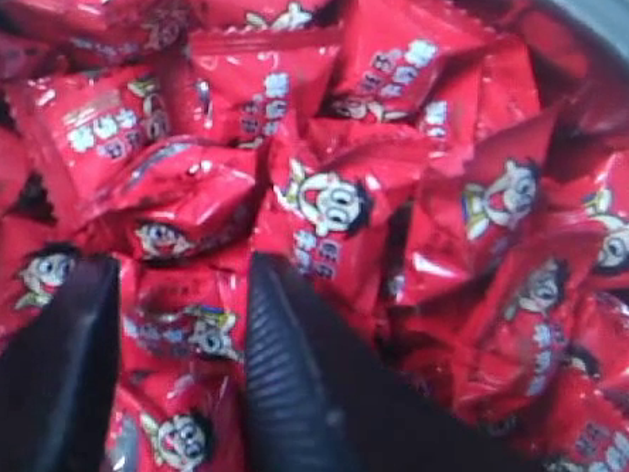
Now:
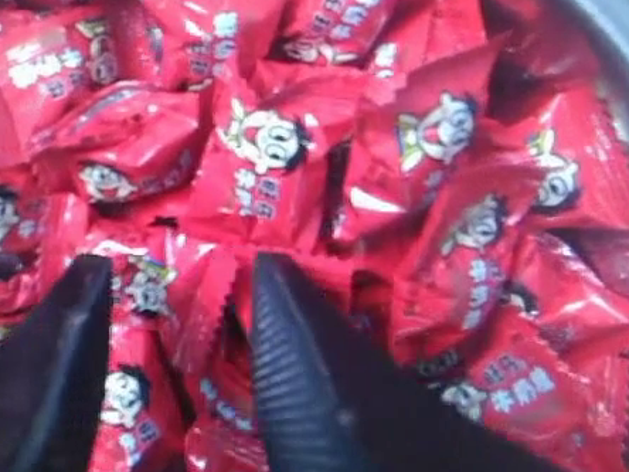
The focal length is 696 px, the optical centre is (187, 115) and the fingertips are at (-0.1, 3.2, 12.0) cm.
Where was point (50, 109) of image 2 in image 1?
[109, 170]
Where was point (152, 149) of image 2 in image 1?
[210, 207]
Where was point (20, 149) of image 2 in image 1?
[80, 208]
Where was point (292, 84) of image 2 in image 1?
[348, 144]
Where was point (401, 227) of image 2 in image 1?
[462, 291]
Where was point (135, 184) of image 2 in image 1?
[192, 241]
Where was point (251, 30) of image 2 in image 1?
[302, 90]
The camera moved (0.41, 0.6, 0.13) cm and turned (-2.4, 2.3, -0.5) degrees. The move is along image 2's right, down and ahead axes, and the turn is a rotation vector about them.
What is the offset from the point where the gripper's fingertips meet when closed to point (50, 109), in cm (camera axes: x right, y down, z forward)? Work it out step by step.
Same point in image 1: (109, 170)
Lens distortion: small
Corrected for the turn = (109, 170) rotated by (2.4, -2.3, 0.5) degrees = (80, 140)
Parallax in y = 140 - 109 = 31 px
Pixels from centre = 140 - 115 = 25 px
Depth = (focal length × move down - pixels from centre × move ahead) / parallax = (696 × 0.6 - 25 × 0.13) / 31 = (417.6 - 3.25) / 31 = 414.35 / 31 = 13.4 cm
Right of the camera = (x - centre x) × depth / focal length = (50 - 187) × 13.4 / 696 = -2.6 cm
Down from the camera = (y - centre y) × depth / focal length = (109 - 115) × 13.4 / 696 = -0.1 cm
Offset = (right, down, depth) - fingertips = (-2.6, -0.1, 13.4) - (-0.1, 3.2, 12.0) = (-2.5, -3.3, 1.4) cm
Between the fingers? no
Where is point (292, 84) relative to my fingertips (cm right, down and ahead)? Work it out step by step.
Same point in image 1: (348, 144)
Lens distortion: small
Corrected for the turn = (348, 144) rotated by (2.4, -2.3, 0.5) degrees = (319, 116)
Parallax in y = 116 - 84 = 32 px
Pixels from centre = 116 - 115 = 1 px
Depth = (focal length × move down - pixels from centre × move ahead) / parallax = (696 × 0.6 - 1 × 0.13) / 32 = (417.6 - 0.13) / 32 = 417.47 / 32 = 13.0 cm
Right of the camera = (x - centre x) × depth / focal length = (292 - 187) × 13.0 / 696 = 2.0 cm
Down from the camera = (y - centre y) × depth / focal length = (84 - 115) × 13.0 / 696 = -0.6 cm
Offset = (right, down, depth) - fingertips = (2.0, -0.6, 13.0) - (-0.1, 3.2, 12.0) = (2.1, -3.8, 1.0) cm
Between the fingers? no
